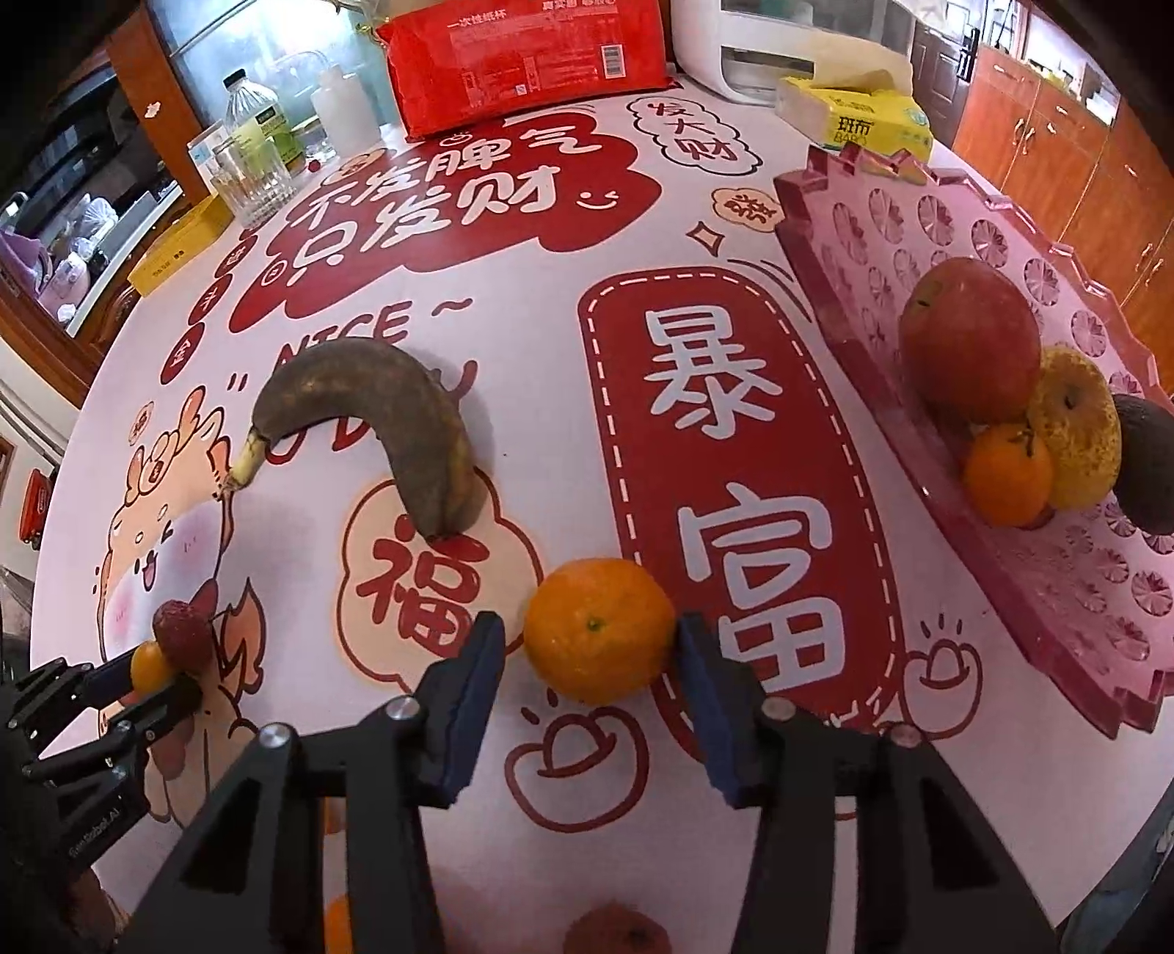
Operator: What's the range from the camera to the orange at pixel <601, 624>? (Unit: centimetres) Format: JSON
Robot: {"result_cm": 10.5}
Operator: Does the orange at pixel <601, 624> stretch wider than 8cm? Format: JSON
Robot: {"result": false}
